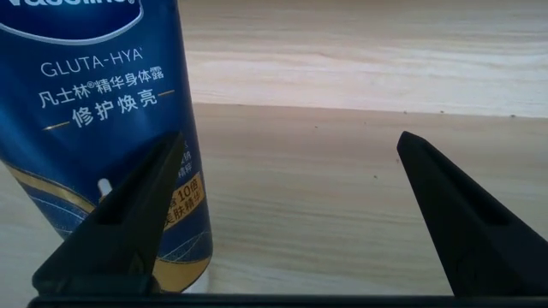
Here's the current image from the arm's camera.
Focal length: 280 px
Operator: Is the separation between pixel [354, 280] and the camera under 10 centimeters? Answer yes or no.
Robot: No.
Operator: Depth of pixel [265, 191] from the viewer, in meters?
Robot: 0.280 meters.
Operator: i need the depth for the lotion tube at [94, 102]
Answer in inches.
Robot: 3.8 inches.
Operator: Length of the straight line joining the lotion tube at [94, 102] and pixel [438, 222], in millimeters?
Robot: 123 millimeters.
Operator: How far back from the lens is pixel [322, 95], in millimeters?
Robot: 442 millimeters.
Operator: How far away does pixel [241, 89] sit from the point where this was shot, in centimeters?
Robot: 46.8 centimeters.
